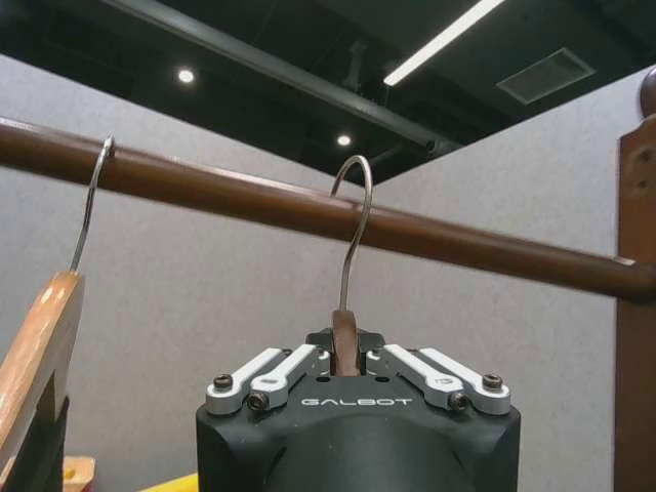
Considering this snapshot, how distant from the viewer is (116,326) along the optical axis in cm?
88.9

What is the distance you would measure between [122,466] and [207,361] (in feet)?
0.91

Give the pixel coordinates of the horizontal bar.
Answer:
[309,210]

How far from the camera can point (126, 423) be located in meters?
0.88

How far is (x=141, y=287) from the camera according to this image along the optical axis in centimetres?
92.1

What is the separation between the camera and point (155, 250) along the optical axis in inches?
36.99

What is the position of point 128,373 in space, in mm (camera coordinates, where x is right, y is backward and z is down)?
(-437, -889, 279)

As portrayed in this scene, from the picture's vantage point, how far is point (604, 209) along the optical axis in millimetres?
629

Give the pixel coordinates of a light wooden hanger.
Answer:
(47, 323)

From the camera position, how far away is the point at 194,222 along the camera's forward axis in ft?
3.21

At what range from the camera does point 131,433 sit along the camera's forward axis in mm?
879

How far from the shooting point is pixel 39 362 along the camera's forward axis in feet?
0.47

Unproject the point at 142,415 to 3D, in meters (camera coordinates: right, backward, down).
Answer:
(-0.407, -0.894, 0.376)
